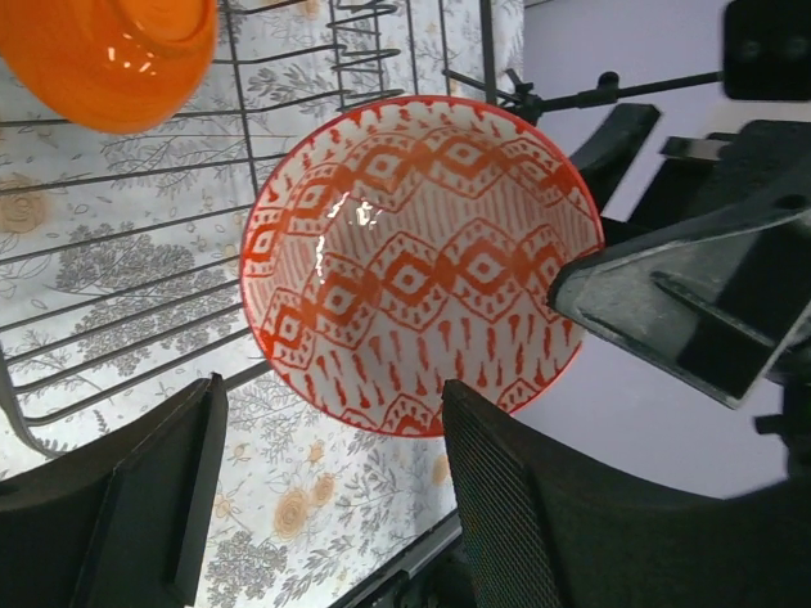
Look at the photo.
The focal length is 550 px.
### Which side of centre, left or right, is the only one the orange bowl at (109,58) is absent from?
Right.

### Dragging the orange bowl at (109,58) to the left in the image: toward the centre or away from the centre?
Away from the centre.

